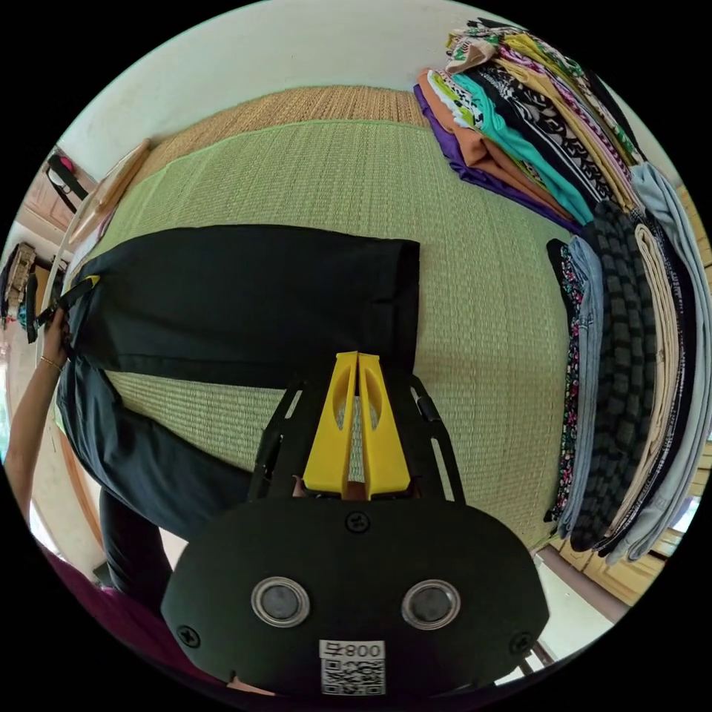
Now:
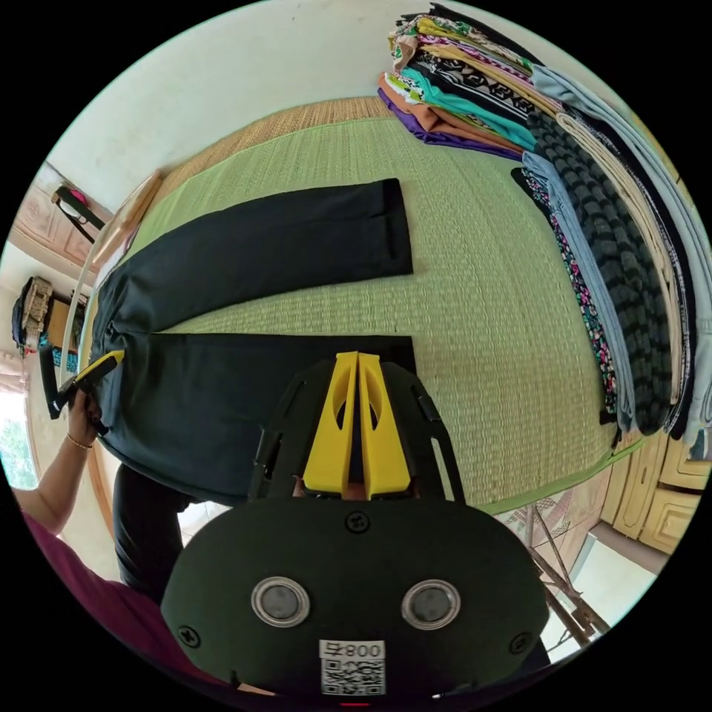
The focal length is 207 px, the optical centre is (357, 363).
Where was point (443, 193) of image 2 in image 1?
[468, 272]
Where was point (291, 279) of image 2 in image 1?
[272, 373]
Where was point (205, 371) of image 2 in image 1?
[184, 446]
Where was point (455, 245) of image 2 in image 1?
[464, 358]
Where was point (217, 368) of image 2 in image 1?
[196, 449]
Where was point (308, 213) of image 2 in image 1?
[298, 273]
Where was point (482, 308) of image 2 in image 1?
[468, 437]
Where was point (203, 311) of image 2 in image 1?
[174, 376]
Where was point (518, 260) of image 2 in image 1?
[521, 378]
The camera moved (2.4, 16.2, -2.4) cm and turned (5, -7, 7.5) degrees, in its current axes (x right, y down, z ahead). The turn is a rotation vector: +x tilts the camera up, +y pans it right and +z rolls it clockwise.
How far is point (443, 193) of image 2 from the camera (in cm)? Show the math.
In image 1: (468, 272)
Lens distortion: too large to triangulate
Estimated depth ≈ 26.7 cm
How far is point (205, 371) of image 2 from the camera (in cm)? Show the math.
In image 1: (184, 446)
Lens distortion: too large to triangulate
Estimated depth ≈ 26.8 cm
